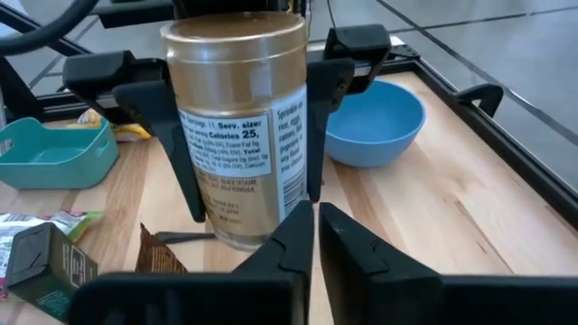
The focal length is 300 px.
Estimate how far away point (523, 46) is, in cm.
263.3
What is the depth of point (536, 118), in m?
1.892
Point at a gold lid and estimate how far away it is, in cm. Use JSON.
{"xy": [239, 36], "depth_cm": 10.0}
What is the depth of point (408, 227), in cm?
33.4
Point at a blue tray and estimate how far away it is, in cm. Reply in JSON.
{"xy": [45, 153], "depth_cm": 46.4}
